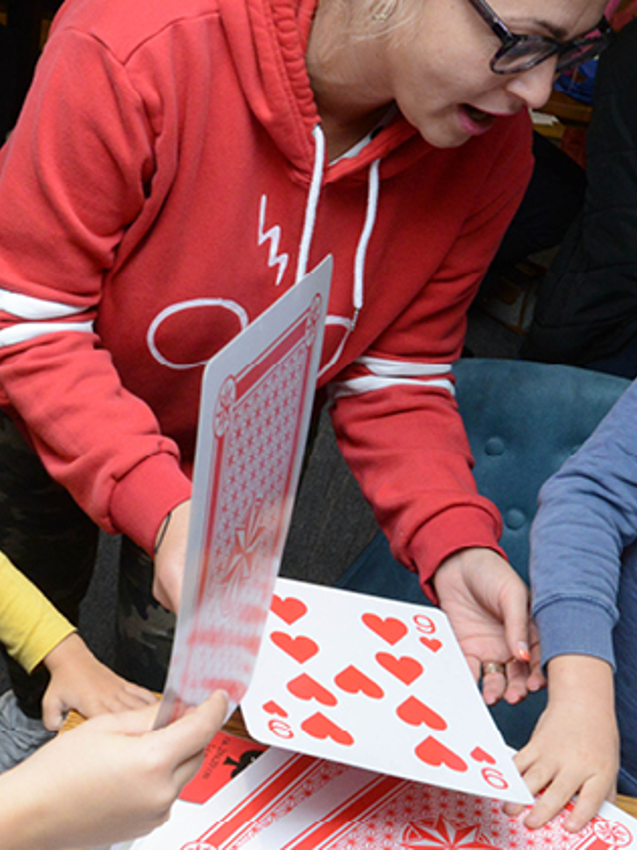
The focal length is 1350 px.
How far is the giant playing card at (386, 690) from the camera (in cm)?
101.8
